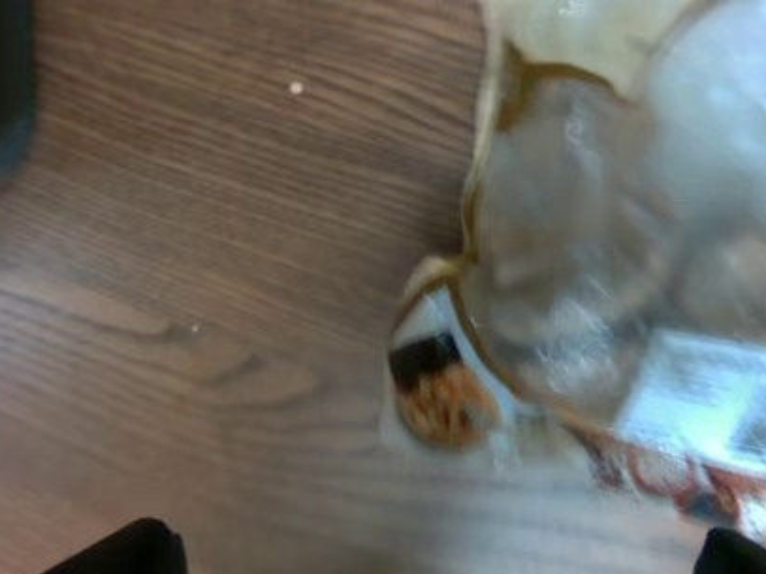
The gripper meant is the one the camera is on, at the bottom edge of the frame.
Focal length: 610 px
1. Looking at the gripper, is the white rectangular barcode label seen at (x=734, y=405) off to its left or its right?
My answer: right.
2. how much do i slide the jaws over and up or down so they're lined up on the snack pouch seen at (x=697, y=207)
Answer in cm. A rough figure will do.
Jog 8 cm to the right and 3 cm up.
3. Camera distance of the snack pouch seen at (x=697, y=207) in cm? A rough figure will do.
Estimated at 17 cm.
